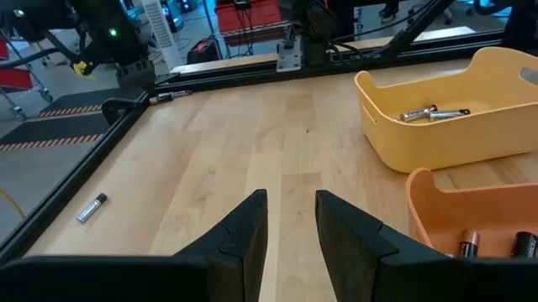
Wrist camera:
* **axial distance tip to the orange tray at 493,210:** 0.104 meters
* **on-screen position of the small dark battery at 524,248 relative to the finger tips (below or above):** below
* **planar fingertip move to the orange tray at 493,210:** 0.179 meters right and 0.068 meters down
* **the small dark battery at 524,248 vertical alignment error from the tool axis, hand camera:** 0.088 meters down
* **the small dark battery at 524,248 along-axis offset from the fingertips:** 0.079 meters
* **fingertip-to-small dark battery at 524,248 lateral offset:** 0.189 meters right
